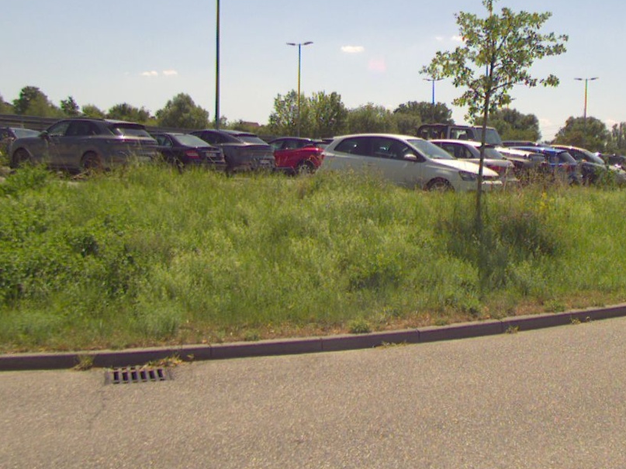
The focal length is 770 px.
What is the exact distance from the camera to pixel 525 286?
8.83m

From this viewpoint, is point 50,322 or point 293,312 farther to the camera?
point 293,312

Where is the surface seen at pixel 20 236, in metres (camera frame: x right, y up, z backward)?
(-3.17, -0.01, -8.59)

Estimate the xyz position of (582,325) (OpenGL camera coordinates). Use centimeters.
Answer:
(284, -91, -799)

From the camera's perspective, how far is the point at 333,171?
1314cm

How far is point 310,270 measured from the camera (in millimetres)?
8545

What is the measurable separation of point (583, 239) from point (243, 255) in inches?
202

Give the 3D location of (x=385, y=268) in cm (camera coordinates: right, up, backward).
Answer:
(82, -36, -866)

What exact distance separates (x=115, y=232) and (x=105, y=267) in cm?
99

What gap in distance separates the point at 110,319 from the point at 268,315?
144cm

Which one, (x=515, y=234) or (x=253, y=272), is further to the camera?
(x=515, y=234)

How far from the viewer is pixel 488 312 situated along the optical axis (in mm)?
7884

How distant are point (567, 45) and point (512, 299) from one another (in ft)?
14.1

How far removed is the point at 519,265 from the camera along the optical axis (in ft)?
29.8

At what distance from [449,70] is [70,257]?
20.2 feet

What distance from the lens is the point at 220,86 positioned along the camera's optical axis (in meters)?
31.4

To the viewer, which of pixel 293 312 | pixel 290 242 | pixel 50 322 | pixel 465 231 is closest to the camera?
pixel 50 322

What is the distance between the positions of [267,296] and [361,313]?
101cm

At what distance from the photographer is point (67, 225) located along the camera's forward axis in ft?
31.2

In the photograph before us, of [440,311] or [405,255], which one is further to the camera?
[405,255]

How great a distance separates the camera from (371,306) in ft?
25.6

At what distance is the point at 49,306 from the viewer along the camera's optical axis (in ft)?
24.0

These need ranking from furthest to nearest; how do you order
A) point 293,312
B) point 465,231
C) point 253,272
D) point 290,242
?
point 465,231 > point 290,242 > point 253,272 > point 293,312
